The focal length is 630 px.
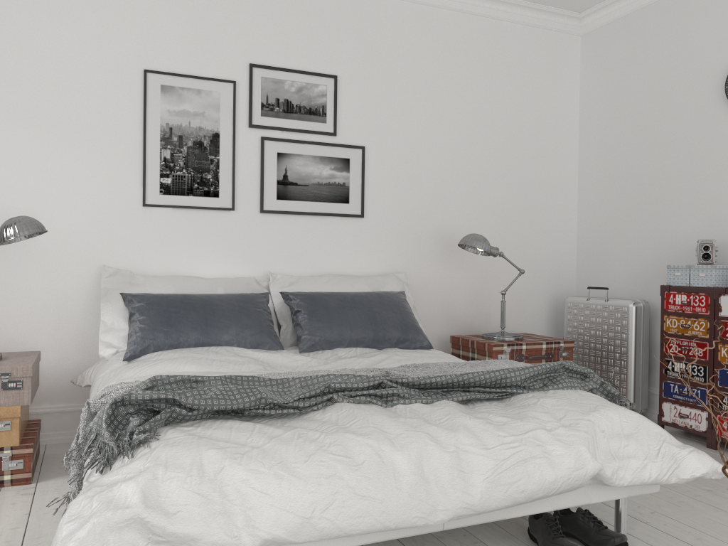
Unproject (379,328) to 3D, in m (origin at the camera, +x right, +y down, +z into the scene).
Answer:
(0.09, 0.32, 3.63)

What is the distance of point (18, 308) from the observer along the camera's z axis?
3.51 metres

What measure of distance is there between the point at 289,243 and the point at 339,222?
38 centimetres

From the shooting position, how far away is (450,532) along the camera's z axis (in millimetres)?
2457

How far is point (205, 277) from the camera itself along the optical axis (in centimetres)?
391

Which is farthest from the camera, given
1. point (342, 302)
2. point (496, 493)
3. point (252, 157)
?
point (252, 157)

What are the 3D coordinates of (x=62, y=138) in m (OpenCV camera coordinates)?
(-1.71, -0.76, 3.58)

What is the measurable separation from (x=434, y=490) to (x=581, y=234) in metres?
3.62

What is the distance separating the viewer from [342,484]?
5.82ft

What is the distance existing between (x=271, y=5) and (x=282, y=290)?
1.83 meters

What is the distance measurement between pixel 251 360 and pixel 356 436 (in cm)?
131

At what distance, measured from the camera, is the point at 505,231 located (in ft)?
15.7

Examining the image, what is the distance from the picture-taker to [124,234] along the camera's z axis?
372cm

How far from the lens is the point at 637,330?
424 centimetres

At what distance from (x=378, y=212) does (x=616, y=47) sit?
2.21m

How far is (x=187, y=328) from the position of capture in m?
3.22

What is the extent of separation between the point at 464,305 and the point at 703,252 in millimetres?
1604

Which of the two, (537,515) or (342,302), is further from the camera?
(342,302)

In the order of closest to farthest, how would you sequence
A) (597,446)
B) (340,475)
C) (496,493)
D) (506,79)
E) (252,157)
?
(340,475) < (496,493) < (597,446) < (252,157) < (506,79)

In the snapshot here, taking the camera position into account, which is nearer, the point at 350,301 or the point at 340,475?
the point at 340,475

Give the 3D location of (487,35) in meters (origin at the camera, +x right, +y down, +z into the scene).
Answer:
(0.92, -1.77, 4.70)

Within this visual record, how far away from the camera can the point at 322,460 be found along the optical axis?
1813mm

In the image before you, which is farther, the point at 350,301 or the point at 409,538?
the point at 350,301
